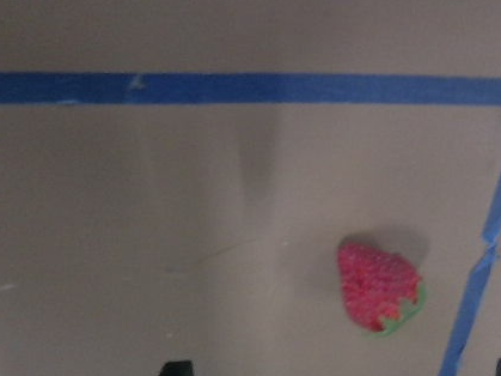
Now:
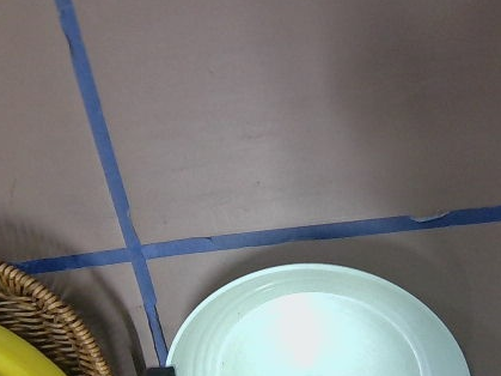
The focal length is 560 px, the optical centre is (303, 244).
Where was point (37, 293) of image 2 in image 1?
out of view
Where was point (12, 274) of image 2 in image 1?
out of view
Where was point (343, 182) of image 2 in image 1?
out of view
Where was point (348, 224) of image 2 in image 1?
out of view
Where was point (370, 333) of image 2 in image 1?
out of view
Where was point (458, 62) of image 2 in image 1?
out of view
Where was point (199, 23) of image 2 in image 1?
out of view
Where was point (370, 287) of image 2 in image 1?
out of view
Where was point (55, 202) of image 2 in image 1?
out of view
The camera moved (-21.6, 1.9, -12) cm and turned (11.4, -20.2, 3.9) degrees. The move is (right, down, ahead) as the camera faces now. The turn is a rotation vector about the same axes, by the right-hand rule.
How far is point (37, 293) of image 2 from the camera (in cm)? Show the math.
In image 1: out of view, so can't triangulate
Estimated depth ≈ 33.2 cm
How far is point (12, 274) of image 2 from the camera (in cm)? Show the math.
In image 1: out of view, so can't triangulate
Estimated depth ≈ 33.7 cm
